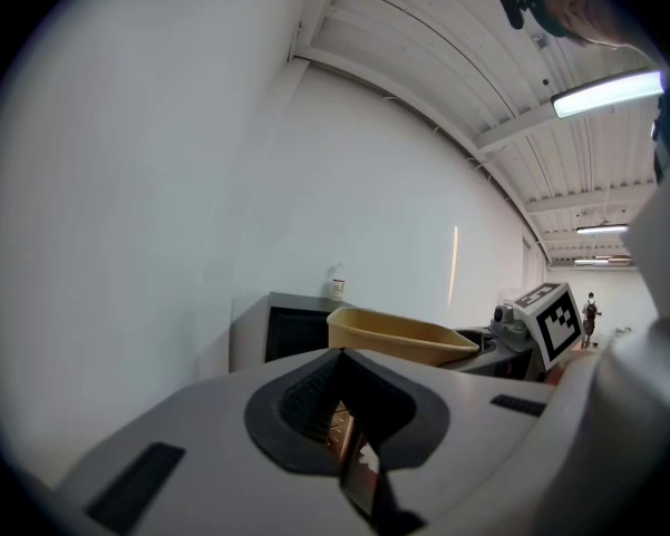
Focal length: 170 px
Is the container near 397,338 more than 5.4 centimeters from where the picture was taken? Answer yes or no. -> Yes
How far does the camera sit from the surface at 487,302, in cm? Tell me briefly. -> Close to 151.7 centimeters.
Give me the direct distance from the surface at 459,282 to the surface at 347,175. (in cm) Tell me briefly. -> About 130.8 centimeters apart.
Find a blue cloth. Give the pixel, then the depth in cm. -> This image doesn't seem to have a blue cloth in it.
